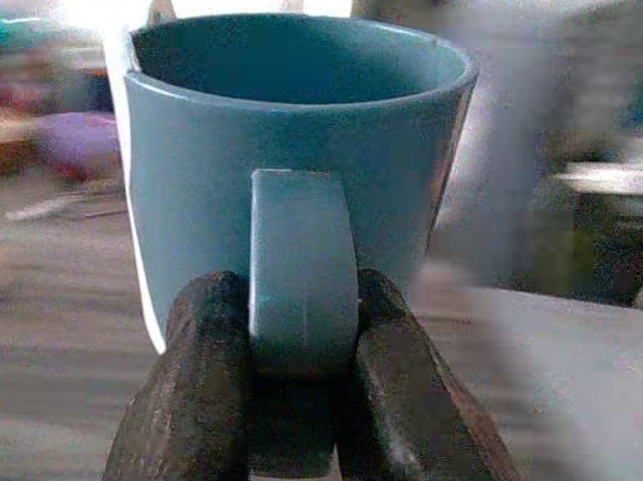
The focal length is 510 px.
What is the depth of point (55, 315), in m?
0.344
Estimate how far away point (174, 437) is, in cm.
5.7
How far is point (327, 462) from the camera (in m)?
0.081
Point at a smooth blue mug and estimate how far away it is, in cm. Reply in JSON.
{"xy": [292, 171], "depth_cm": 8.4}
